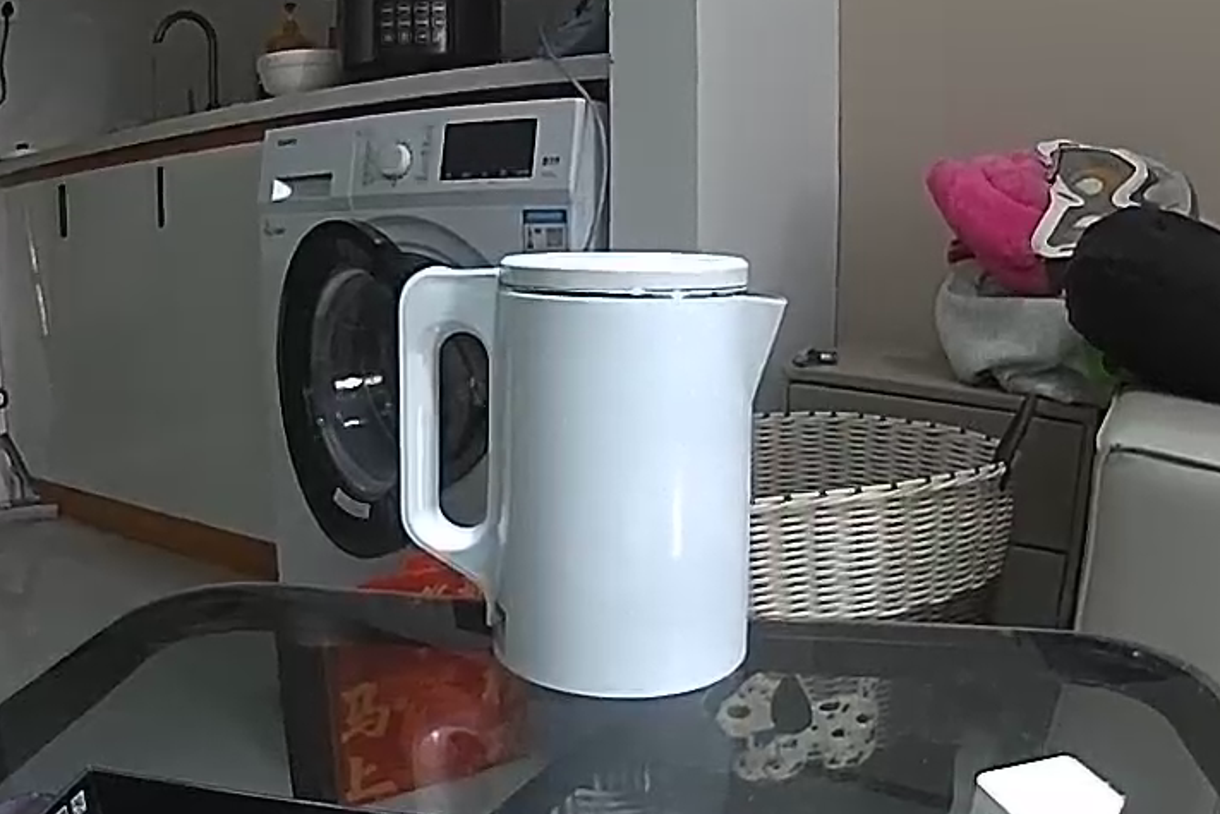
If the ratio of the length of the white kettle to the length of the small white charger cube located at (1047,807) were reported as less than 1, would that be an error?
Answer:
yes
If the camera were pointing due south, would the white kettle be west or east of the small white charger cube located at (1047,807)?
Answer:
east
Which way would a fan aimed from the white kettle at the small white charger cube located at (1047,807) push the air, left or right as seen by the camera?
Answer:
right
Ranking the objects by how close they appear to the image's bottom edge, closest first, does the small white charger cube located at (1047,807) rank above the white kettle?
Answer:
yes
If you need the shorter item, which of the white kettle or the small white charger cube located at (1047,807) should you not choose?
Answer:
the white kettle
